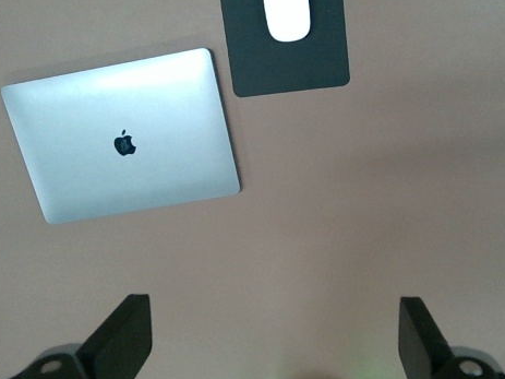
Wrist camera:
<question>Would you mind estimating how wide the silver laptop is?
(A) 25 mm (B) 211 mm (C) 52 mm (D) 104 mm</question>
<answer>(B) 211 mm</answer>
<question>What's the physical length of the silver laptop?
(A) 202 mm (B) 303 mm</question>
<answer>(B) 303 mm</answer>
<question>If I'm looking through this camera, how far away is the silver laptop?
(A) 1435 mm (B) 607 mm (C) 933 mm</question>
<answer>(B) 607 mm</answer>
